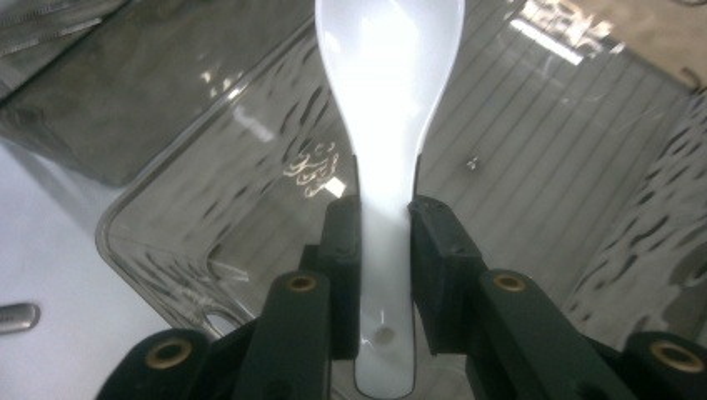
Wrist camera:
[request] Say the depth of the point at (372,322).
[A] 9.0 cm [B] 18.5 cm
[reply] A
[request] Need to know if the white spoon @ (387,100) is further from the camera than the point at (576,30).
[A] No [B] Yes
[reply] A
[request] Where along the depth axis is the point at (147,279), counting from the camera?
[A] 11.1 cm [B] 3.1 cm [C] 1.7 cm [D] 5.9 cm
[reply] A
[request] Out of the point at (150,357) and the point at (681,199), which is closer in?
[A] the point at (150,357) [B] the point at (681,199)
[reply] A
